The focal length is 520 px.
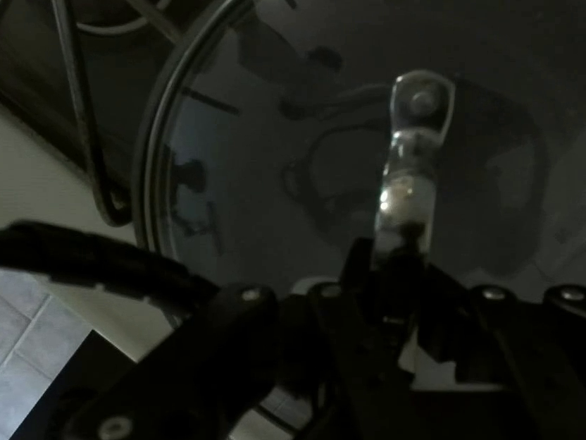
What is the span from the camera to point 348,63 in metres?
0.19

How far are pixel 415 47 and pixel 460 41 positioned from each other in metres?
0.01

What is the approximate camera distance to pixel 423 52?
0.19m

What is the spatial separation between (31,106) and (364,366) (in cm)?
28.1

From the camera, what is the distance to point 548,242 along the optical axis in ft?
0.66

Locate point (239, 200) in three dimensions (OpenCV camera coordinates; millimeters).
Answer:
(-22, -8, 216)

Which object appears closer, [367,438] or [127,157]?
[367,438]

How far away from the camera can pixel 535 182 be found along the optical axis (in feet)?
0.65

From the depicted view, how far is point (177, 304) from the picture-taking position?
13.9 cm

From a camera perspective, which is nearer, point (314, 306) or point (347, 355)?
point (347, 355)

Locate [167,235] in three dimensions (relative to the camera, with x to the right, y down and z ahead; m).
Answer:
(-0.053, 0.006, 0.216)

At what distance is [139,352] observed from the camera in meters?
0.32

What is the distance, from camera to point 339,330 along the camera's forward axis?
10.5 centimetres

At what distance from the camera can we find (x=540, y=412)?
80 millimetres

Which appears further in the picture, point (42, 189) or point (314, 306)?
point (42, 189)

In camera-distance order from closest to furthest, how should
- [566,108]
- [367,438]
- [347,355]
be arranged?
1. [367,438]
2. [347,355]
3. [566,108]

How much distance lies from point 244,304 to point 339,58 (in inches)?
4.35

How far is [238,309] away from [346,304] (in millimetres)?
25

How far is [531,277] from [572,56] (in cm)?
8.2

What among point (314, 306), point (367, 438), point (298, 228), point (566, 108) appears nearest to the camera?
point (367, 438)

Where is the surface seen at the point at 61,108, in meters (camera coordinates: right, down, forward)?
(-0.134, -0.065, 0.300)

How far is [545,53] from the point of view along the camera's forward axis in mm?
178

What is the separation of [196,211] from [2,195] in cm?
16.0
